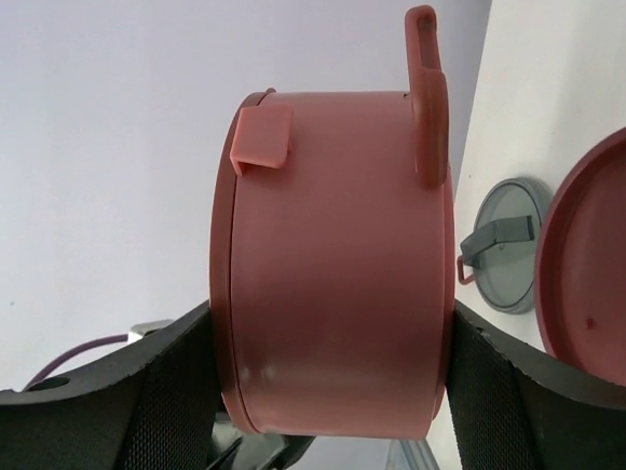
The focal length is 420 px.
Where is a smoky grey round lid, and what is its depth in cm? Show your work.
Pixel: (500, 250)
Edge pixels: (492, 307), (512, 178)
Size in the image = √((512 − 492)² + (307 − 178)²) = 131 px
True size ≈ 13.9 cm
Distance = focal length × true size / size in the image = 420 × 13.9 / 131 = 44.6 cm
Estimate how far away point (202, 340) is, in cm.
11.2
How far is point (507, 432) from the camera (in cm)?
8.7
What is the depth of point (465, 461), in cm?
11.5
